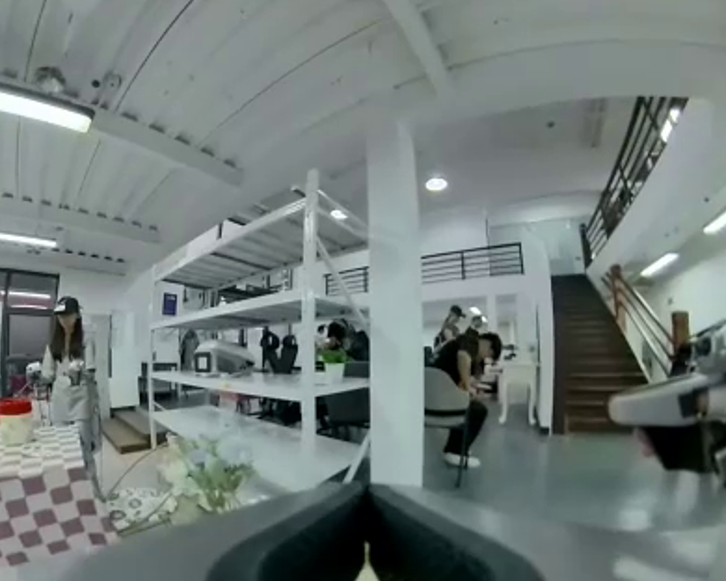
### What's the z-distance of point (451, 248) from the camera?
The depth at point (451, 248) is 7.27 meters.

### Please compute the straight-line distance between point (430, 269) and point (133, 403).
From point (430, 269) to point (133, 403) it is 7.07 meters.

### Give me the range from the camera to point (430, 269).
Looking through the camera, point (430, 269) is about 7.24 meters away.

